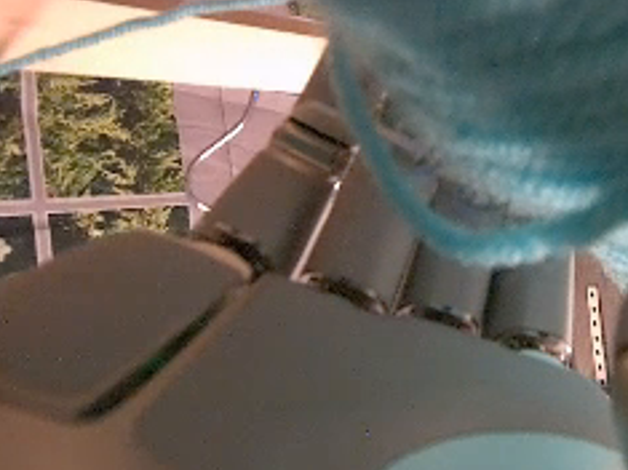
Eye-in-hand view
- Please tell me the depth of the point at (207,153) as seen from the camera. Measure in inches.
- 25.9 in
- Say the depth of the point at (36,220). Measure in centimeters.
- 56.9 cm
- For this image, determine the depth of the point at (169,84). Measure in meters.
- 0.649 m
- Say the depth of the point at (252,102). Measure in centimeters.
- 68.9 cm
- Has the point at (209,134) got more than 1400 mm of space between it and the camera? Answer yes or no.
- No
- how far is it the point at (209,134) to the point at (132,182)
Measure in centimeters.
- 8.9 cm
